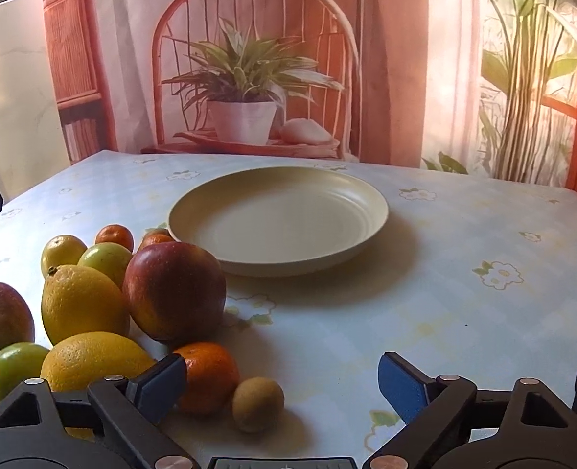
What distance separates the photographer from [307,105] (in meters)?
0.610

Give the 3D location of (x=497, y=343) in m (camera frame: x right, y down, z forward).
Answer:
(0.136, 0.067, 0.200)

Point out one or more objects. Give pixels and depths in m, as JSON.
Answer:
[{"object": "plate", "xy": [280, 219], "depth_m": 0.350}]

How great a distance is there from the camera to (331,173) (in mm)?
389

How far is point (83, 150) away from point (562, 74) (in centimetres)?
102.4

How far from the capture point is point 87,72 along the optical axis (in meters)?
0.686

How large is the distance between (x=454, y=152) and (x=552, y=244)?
1.047ft

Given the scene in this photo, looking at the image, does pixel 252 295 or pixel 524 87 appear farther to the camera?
pixel 524 87

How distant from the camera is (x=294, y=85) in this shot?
0.599m

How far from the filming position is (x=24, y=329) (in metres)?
0.178

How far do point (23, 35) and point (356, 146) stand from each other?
0.996 meters

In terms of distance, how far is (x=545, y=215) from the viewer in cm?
36.4

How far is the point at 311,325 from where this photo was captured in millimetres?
229

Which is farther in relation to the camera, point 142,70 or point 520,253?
point 142,70

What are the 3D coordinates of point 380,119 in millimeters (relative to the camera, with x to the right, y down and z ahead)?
(158, -200, 596)

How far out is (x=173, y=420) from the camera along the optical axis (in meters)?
0.166

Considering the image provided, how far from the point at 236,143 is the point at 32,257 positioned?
0.447m

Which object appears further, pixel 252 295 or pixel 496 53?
pixel 496 53
